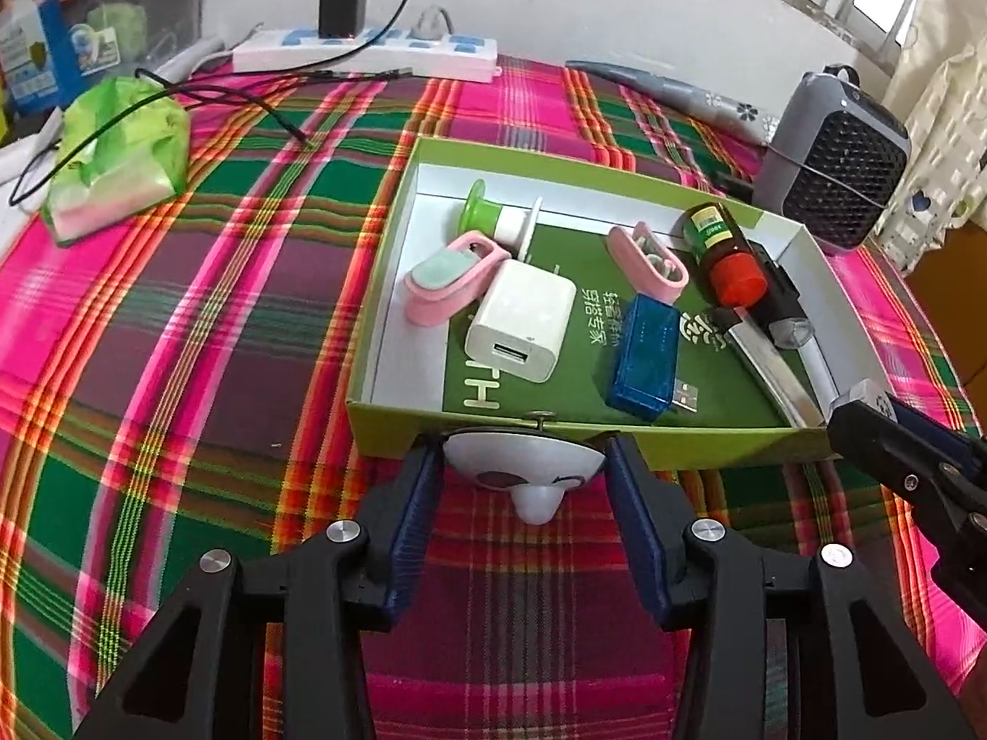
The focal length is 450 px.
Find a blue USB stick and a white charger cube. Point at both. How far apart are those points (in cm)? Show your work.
Blue USB stick: pixel (644, 388), depth ≈ 15.8 cm
White charger cube: pixel (515, 332), depth ≈ 15.2 cm
Offset across the image ≈ 5.1 cm
Depth offset = 15.8 - 15.2 = 0.6 cm
Distance = √(offset across the image² + depth offset²) = √(5.1² + 0.6²) = 5.1 cm
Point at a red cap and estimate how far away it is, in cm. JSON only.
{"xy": [737, 277], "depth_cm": 20.2}
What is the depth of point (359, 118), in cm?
26.8
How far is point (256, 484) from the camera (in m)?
0.119
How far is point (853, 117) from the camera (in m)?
0.212
